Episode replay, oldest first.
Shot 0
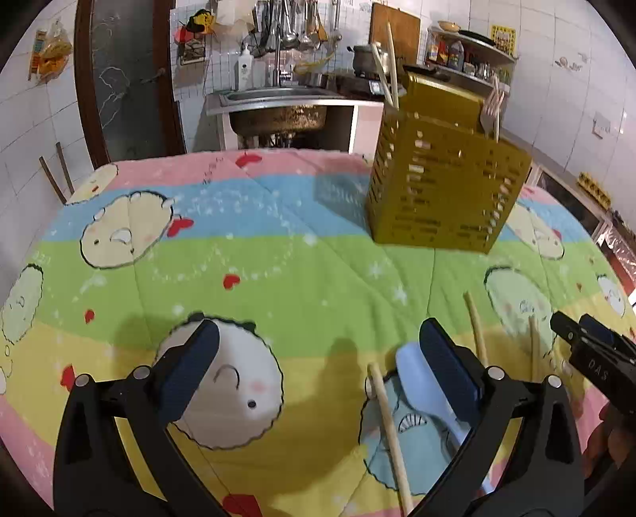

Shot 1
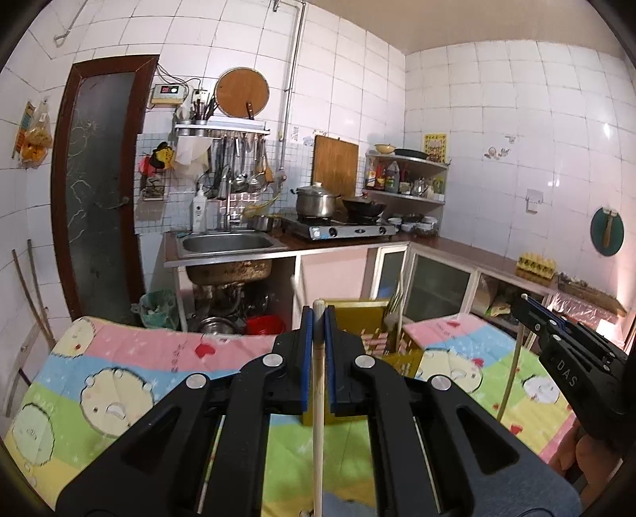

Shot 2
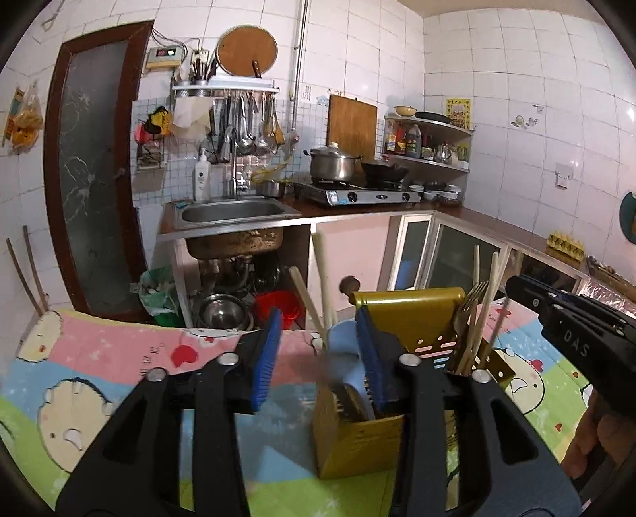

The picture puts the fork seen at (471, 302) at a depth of 18.4 centimeters.
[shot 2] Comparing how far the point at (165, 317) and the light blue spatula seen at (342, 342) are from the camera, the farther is the point at (165, 317).
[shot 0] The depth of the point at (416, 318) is 17.9 centimeters.
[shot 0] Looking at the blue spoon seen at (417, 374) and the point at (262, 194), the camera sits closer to the blue spoon seen at (417, 374).
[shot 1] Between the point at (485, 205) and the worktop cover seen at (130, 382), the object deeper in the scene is the point at (485, 205).
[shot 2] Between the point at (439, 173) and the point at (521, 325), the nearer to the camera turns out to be the point at (521, 325).
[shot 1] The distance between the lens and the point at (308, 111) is 159.6 centimeters.
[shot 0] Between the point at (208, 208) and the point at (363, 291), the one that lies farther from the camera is the point at (208, 208).
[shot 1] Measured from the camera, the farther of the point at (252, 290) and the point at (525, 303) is the point at (252, 290).
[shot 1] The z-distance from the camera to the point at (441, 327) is 54.4 centimeters.
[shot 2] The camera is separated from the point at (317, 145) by 151.0 centimeters.
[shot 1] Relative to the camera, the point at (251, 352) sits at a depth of 41.5 centimeters.
